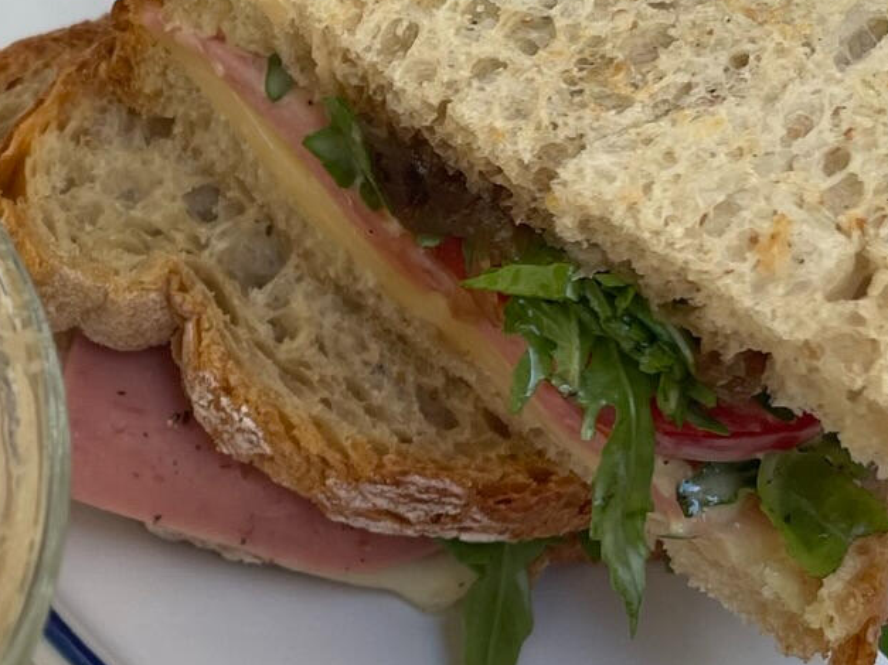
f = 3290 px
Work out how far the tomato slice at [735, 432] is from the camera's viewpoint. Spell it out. Forty-three centimetres.
